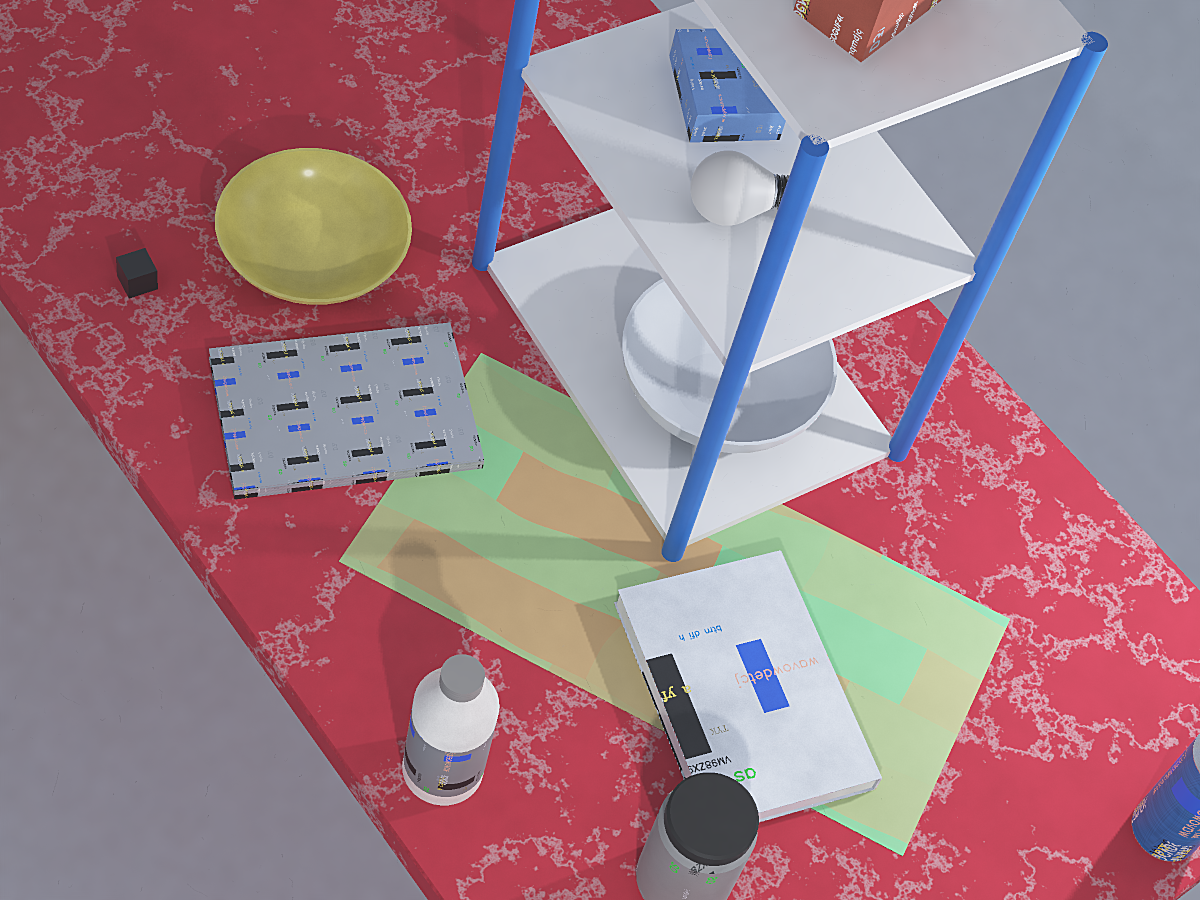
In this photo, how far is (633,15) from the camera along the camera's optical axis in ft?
6.789

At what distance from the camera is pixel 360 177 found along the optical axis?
6.167 feet

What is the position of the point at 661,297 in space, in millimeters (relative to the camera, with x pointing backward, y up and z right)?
(-1833, 126, 51)

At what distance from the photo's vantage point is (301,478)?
5.672 ft

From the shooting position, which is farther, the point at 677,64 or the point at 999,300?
the point at 999,300

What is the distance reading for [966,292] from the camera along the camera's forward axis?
64.97 inches

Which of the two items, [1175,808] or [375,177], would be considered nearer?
[1175,808]

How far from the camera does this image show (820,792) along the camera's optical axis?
1640 mm

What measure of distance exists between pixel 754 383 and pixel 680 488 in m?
0.124

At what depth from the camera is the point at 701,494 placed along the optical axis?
5.480 ft

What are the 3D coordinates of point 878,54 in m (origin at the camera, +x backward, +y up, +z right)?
(-1.398, 0.249, 0.175)

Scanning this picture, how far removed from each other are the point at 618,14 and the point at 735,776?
0.781 metres

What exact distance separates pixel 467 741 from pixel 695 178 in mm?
431

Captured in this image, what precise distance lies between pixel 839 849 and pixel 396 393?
0.503 meters

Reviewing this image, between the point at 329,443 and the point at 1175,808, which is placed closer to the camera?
the point at 1175,808

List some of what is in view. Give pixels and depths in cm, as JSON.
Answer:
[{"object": "block", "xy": [137, 273], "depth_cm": 179.6}, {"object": "jar", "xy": [699, 840], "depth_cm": 149.9}]

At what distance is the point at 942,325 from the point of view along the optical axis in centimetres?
192.4

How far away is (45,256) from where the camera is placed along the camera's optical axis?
182.2cm
